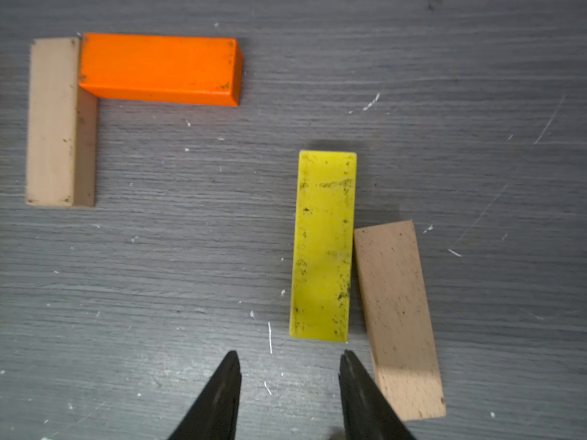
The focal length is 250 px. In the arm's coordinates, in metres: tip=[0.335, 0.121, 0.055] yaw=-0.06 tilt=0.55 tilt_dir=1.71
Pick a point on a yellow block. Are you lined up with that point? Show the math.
Yellow block: pixel (323, 244)
Spot straight below the gripper: (304, 334)
Error right in the image ~ 0.010 m
Error up in the image ~ 0.042 m
Image right, in the arm's axes = (cos(yaw), sin(yaw)) = (cos(-0.06), sin(-0.06)) = (0.998, -0.060)
Image up, in the arm's axes = (-sin(yaw), cos(yaw)) = (0.060, 0.998)
Move = error right * image right + error up * image up = 0.010 * (0.998, -0.060) + 0.042 * (0.060, 0.998) = (0.013, 0.041) m
Goal = tip + move = (0.335, 0.121) + (0.013, 0.041) = (0.348, 0.162) m
Distance to move = sqrt(0.013**2 + 0.041**2) = 0.043 m
Lined up (within 0.02 m)? 0.043 >= 0.02, so no
